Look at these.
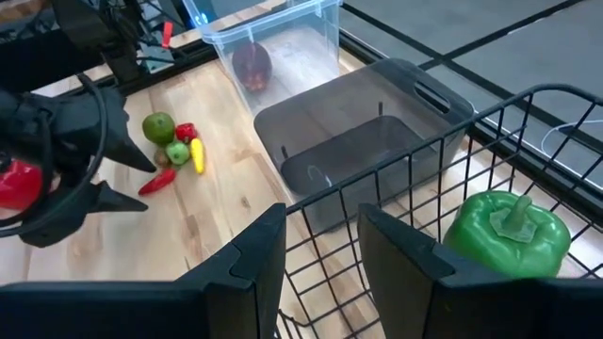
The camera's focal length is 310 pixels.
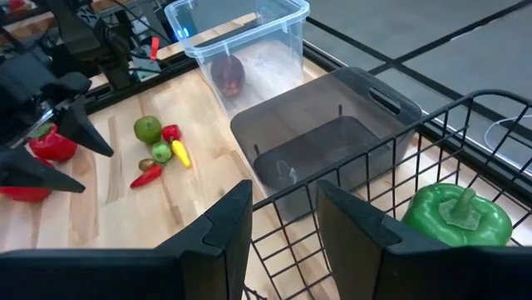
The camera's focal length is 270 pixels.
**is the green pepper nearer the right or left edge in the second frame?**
right

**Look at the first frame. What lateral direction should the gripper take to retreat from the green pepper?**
left

